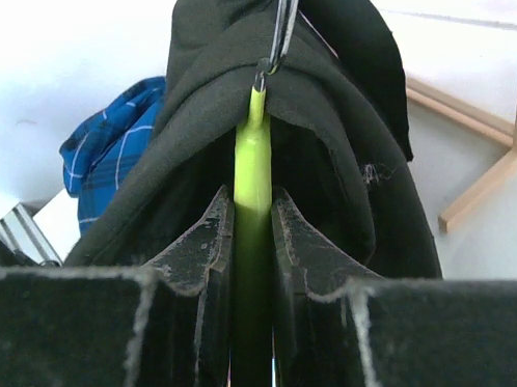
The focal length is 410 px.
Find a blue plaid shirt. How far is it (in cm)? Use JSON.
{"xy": [106, 145], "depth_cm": 65.7}
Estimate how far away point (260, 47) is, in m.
0.142
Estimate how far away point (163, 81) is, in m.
0.679
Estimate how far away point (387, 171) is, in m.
0.165
